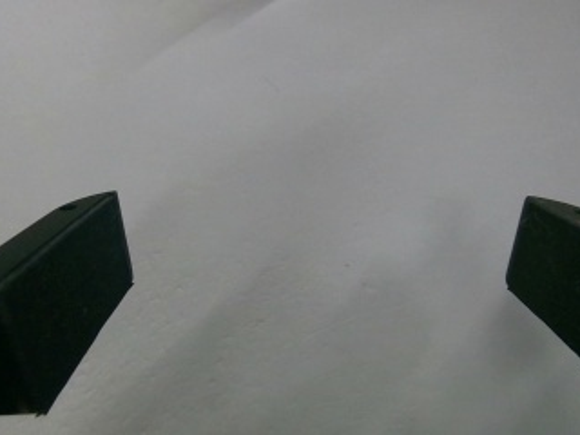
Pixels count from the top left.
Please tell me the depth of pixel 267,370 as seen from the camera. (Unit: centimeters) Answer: 11.8 cm or so.
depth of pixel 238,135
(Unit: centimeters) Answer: Maybe 16.1 cm.
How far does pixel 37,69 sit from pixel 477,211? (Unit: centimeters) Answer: About 21.6 cm, straight-line.
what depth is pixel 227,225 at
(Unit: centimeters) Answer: The depth is 14.2 cm.
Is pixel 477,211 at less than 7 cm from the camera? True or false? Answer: False.
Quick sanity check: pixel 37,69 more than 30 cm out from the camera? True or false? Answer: False.
